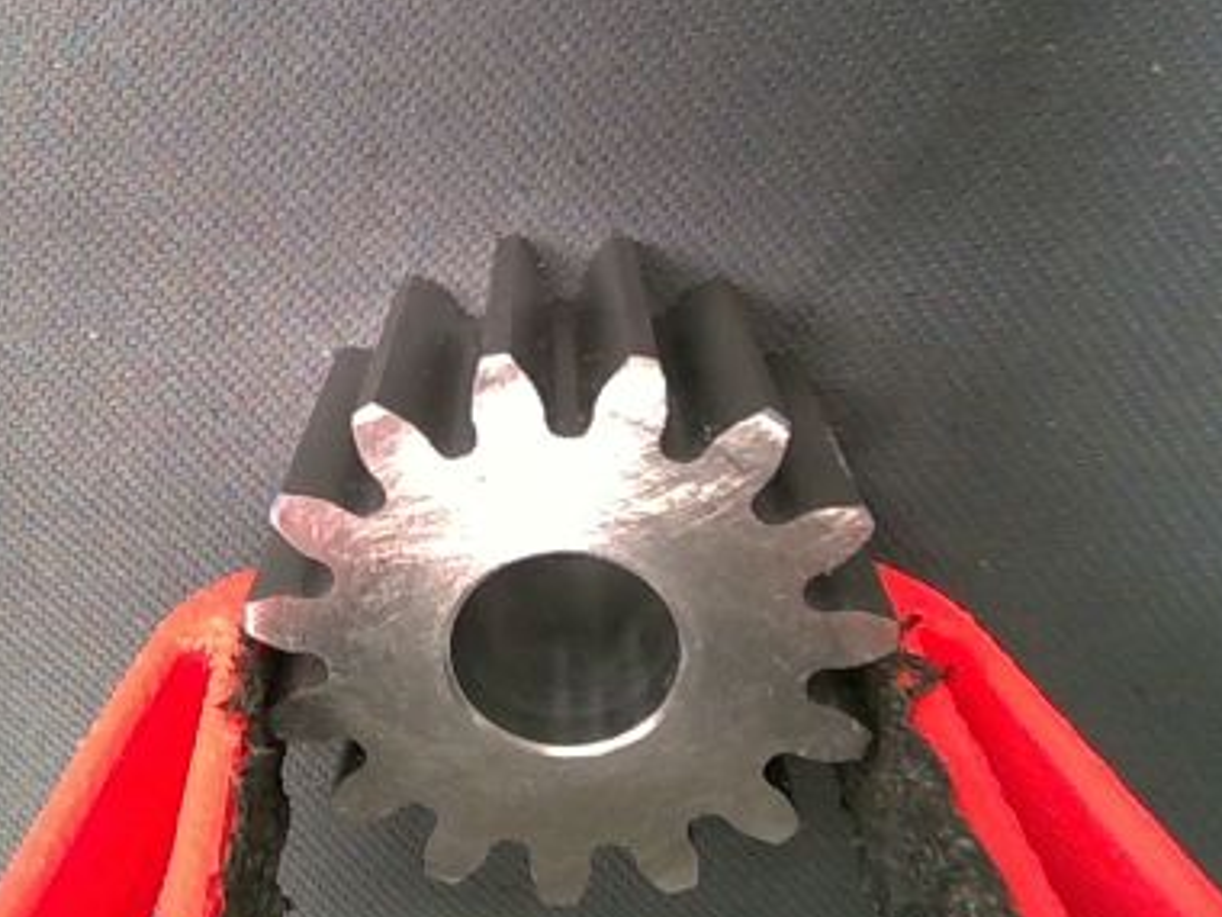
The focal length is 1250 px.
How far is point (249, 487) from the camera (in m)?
0.105
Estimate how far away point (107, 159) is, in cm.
9.6
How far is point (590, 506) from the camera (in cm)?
7.4
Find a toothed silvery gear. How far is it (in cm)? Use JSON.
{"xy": [557, 519], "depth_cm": 7.5}
